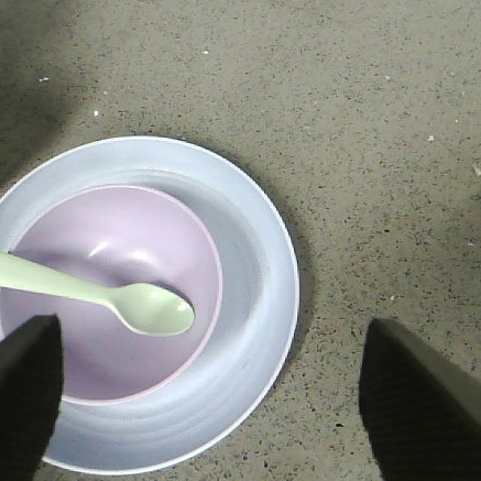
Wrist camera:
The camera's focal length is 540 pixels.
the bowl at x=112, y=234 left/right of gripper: left
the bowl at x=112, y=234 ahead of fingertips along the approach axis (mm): 245
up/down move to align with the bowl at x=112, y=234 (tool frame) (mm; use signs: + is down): 72
